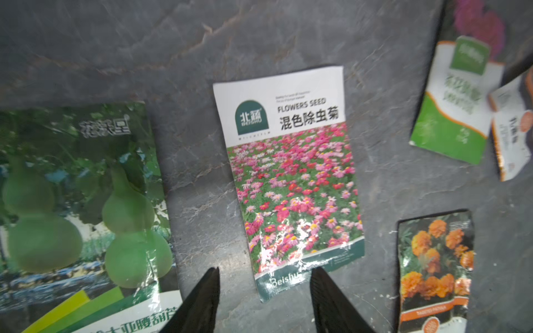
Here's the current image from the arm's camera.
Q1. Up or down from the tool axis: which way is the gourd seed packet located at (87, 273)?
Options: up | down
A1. down

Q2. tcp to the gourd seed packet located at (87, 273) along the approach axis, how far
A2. 21mm.

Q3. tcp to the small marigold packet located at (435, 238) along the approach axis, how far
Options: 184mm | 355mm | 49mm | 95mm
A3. 95mm

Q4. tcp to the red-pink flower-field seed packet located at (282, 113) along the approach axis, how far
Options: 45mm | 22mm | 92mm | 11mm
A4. 92mm

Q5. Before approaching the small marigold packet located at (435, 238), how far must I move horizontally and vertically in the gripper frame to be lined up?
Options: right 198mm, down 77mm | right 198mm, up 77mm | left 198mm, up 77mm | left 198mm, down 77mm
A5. right 198mm, down 77mm

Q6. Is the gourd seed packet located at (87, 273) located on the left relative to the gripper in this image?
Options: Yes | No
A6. Yes

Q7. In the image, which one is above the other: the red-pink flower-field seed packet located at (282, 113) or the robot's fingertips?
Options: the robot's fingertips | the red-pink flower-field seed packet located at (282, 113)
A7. the red-pink flower-field seed packet located at (282, 113)

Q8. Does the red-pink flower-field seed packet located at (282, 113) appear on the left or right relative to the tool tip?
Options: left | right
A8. right

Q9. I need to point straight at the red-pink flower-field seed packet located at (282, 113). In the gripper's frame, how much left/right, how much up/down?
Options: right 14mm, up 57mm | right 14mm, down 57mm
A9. right 14mm, up 57mm

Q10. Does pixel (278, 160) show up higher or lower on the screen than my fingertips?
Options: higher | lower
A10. higher

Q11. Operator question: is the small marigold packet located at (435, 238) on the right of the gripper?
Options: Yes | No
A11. Yes

